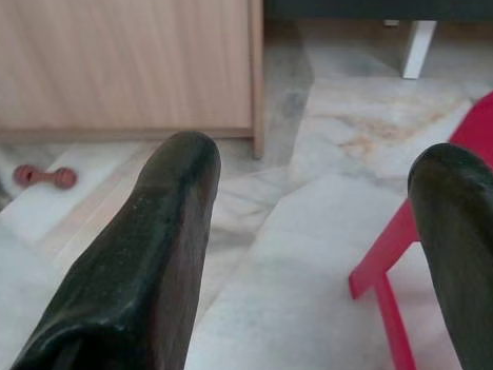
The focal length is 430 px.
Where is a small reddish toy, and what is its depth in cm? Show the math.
Pixel: (26, 174)
Edge pixels: (13, 174), (75, 179)
Span in pixels = sqrt((75 - 13)^2 + (179 - 174)^2) = 62 px
Real span ≈ 11.8 cm
Distance from the camera = focal length * real span / span in pixels = 430 * 11.8 / 62 = 81.8 cm
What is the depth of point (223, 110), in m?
0.79
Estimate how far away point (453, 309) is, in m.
0.08
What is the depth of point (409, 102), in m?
1.03
